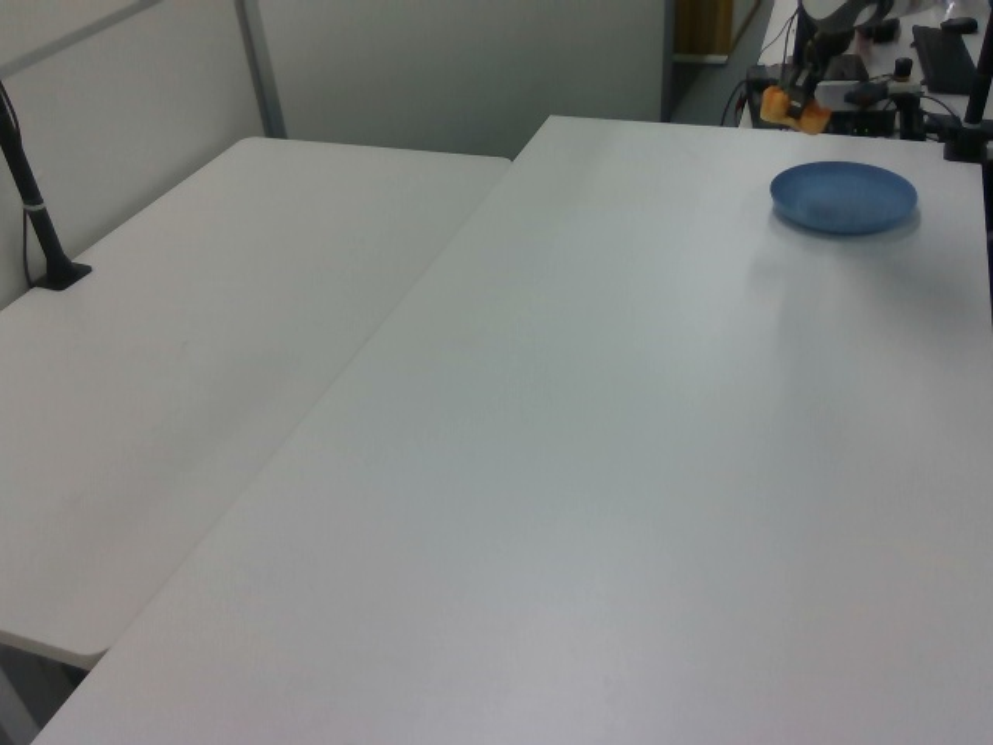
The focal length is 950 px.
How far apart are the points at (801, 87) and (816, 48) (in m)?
0.06
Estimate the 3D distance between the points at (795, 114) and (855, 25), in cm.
27.9
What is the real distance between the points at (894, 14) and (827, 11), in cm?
9.6
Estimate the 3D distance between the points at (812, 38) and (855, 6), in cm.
20.9
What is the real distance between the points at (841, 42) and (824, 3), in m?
0.20
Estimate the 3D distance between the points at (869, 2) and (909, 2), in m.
0.10
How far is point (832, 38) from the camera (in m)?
1.32
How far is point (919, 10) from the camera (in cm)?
119.6
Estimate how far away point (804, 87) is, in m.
1.37
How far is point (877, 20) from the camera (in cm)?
118.6
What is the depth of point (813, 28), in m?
1.32
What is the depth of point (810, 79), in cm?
138.9
